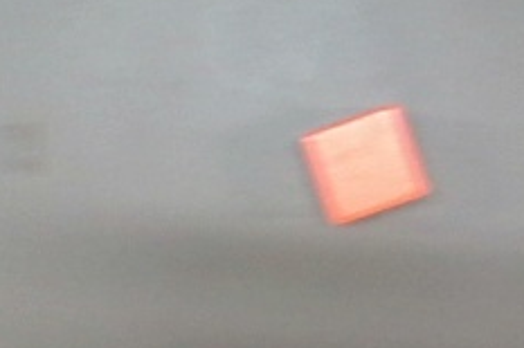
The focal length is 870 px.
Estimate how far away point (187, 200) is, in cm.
49.9
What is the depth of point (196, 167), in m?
0.50
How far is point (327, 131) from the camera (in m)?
0.45
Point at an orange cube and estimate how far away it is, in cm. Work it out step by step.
Location: (365, 165)
Opposite edges: (313, 183), (417, 147)
Size in the image = sqrt((417 - 313)^2 + (183 - 147)^2) = 110 px
Real size: about 5.7 cm
Depth = focal length * real size / size in the image = 870 * 5.7 / 110 = 45.1 cm
